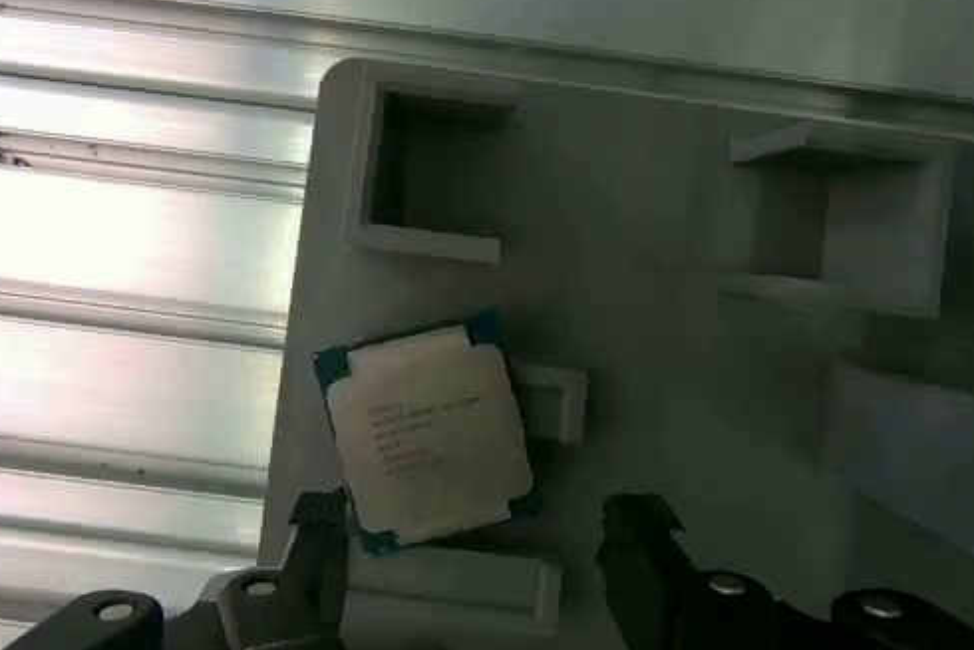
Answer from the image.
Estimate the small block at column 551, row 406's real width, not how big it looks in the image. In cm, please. 1.5 cm
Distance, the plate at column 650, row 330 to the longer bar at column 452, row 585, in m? 0.080 m
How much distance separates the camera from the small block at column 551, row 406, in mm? 189 mm
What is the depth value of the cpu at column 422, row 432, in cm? 18.5 cm
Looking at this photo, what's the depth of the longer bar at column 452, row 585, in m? 0.190 m
